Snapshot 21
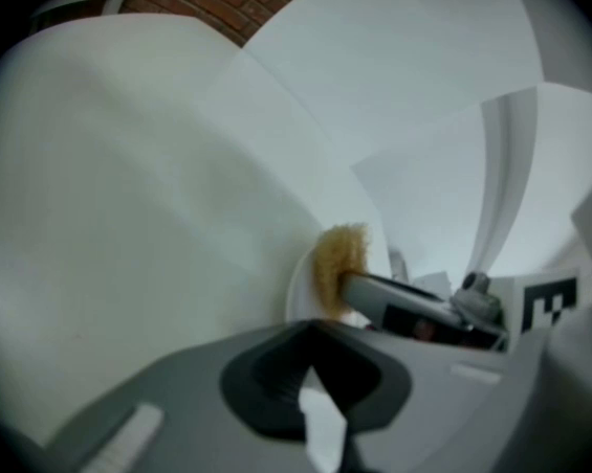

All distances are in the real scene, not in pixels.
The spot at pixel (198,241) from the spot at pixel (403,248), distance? ~121.7 cm
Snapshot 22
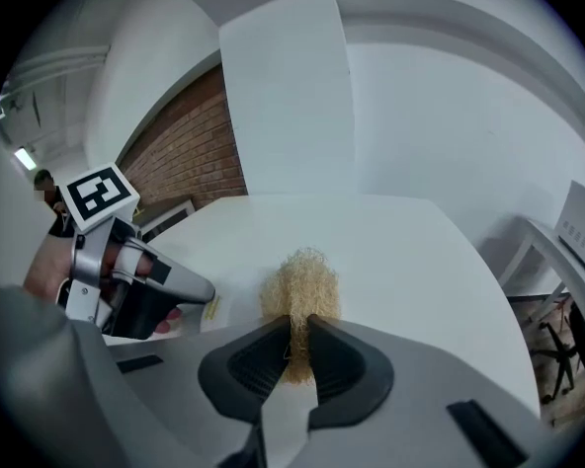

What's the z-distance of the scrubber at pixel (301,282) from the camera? ~10.8 cm
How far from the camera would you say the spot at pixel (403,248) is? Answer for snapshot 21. ~98.0 cm
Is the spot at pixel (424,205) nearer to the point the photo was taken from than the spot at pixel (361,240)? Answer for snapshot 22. no
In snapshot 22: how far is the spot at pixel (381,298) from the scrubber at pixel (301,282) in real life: ~10.7 cm
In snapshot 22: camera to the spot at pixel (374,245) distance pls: ~22.1 cm
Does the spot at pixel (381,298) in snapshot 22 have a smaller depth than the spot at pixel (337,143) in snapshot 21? yes
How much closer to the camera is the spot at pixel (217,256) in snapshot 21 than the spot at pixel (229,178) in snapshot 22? 71.2 cm
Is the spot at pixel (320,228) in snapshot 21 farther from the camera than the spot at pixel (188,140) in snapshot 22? no
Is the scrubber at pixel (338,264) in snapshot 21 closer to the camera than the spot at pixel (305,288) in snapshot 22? no
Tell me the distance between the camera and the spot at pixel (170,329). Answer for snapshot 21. ~6.7 cm
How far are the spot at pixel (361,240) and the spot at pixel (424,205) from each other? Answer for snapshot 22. ~25.4 cm
